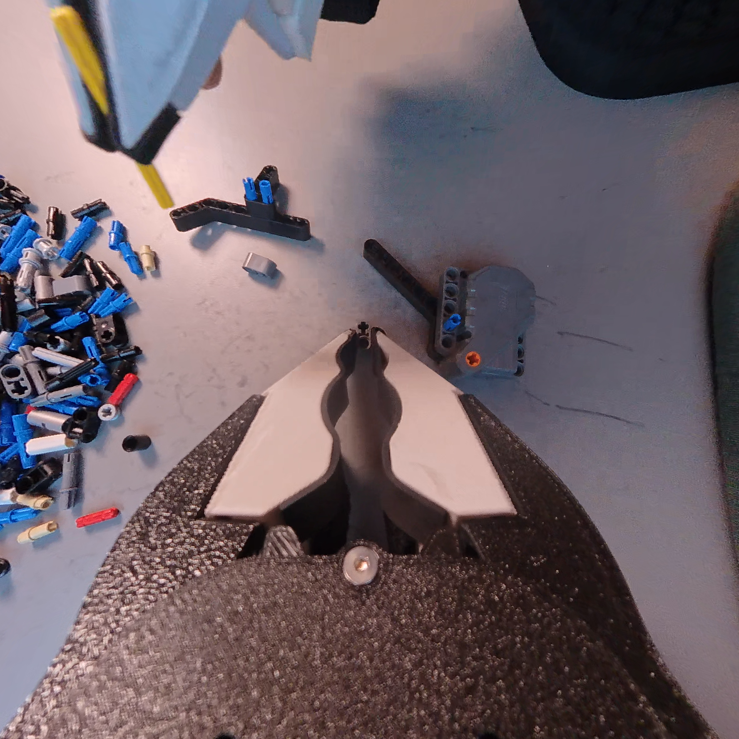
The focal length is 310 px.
### What is the depth value of the spot at pixel (603, 199)? Answer in a sentence.
The distance between the lens and the spot at pixel (603, 199) is 170 mm.

### Where along the depth axis is the spot at pixel (308, 327), counting from the camera? Answer in a sentence.
The spot at pixel (308, 327) lies at roughly 154 mm from the camera.

### What's the range from the camera to the spot at pixel (52, 521)? Answer in a sentence.
The z-distance from the camera to the spot at pixel (52, 521) is 133 mm.

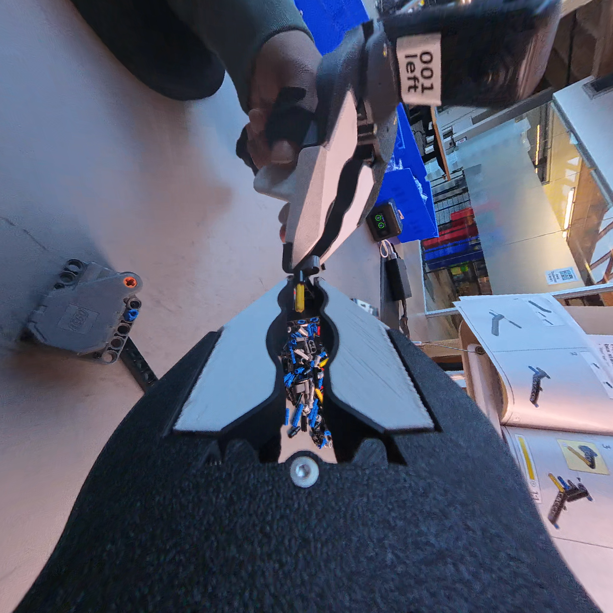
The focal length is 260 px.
### What is the depth value of the spot at pixel (101, 438)? Answer in a sentence.
The distance between the lens and the spot at pixel (101, 438) is 142 mm.

### Where along the depth axis is the spot at pixel (134, 493), counting from the camera? Answer in a sentence.
The spot at pixel (134, 493) lies at roughly 52 mm from the camera.

### What's the range from the camera to the spot at pixel (401, 152)? Answer in a sentence.
The z-distance from the camera to the spot at pixel (401, 152) is 704 mm.

